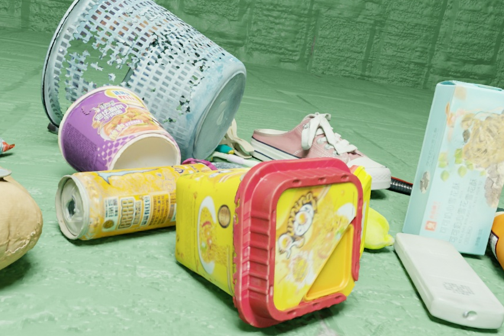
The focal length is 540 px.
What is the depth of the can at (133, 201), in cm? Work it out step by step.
Edges: (59, 183), (211, 170)
True size ≈ 14.0 cm
Size in the image = √((211 - 59)² + (183 - 170)²) = 153 px
Depth = focal length × true size / size in the image = 540 × 14.0 / 153 = 49.4 cm
